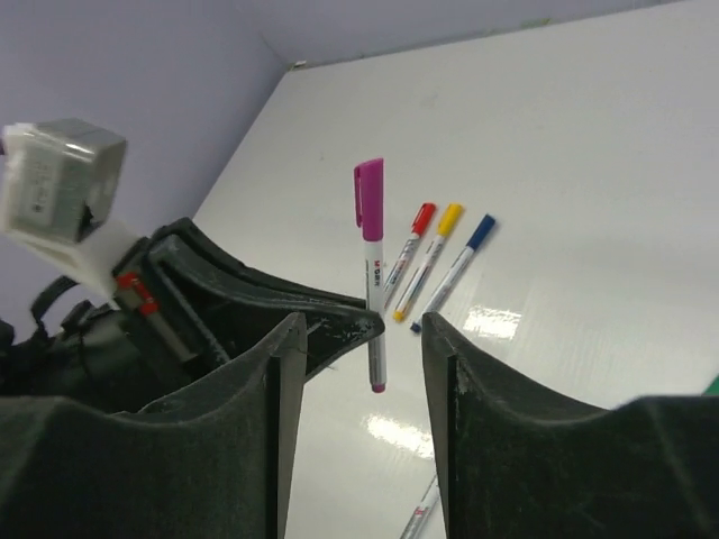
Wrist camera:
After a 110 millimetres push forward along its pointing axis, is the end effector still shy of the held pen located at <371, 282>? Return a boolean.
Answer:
false
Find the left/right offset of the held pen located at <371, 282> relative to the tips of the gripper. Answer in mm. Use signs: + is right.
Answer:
+4
